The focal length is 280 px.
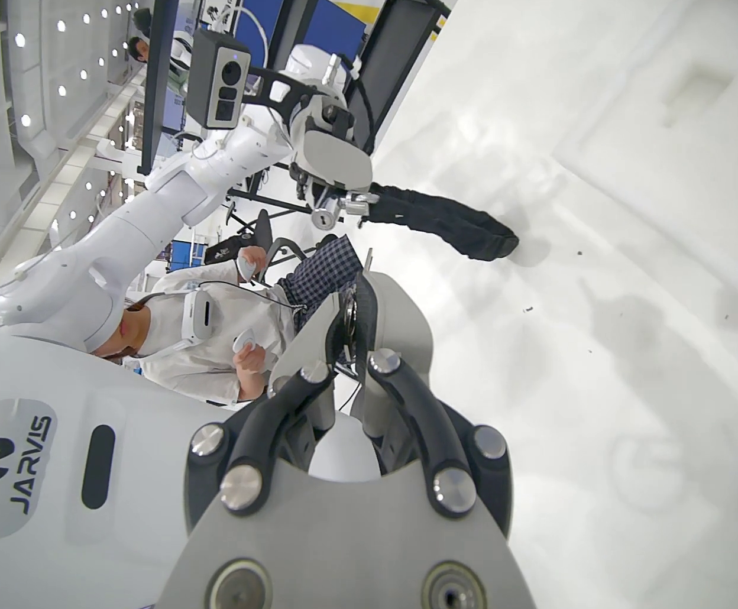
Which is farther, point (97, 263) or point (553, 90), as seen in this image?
point (97, 263)

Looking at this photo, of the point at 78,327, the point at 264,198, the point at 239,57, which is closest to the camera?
the point at 239,57

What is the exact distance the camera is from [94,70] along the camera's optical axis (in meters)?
3.902

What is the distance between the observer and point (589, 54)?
0.289m

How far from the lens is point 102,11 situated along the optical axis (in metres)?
3.487

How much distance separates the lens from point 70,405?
0.741ft

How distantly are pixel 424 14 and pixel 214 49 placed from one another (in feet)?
3.017

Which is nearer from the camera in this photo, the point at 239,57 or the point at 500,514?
the point at 500,514

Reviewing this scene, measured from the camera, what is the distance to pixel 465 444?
0.071m

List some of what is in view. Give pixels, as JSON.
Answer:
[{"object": "black cable", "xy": [369, 112]}]

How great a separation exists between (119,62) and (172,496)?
7416 millimetres

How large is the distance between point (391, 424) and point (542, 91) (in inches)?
17.92

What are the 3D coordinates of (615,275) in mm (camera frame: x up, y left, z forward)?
(29, -254, 282)

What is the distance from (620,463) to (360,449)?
0.388m

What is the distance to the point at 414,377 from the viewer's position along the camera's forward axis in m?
0.078

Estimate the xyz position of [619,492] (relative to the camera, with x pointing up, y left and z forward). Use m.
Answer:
(-0.190, -0.252, 0.272)

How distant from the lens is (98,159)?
13.848 ft

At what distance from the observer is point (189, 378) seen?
0.797 metres
